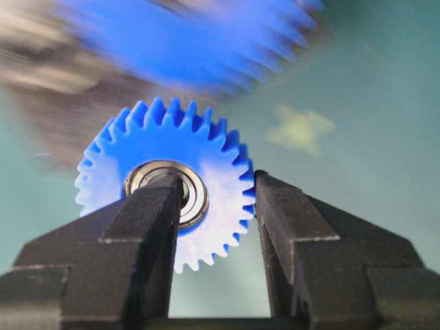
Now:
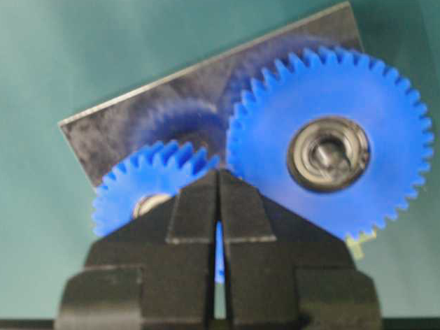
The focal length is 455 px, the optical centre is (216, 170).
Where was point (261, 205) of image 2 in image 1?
on the gripper
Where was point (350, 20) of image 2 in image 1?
out of view
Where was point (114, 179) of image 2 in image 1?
moved
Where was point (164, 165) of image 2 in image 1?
moved
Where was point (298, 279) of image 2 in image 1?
on the gripper
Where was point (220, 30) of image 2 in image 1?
out of view
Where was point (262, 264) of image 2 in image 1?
on the gripper
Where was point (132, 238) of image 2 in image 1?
on the gripper
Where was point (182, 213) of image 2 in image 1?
on the gripper
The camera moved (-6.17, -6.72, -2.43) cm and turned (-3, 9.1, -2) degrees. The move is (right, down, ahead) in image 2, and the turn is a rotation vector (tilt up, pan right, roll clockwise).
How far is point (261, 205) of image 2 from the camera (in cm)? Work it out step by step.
Same point in image 1: it moves with the camera, so can't triangulate
Depth by eye: about 11.5 cm
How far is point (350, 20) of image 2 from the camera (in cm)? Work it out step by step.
Same point in image 1: out of view, so can't triangulate
Depth by eye: about 20.8 cm
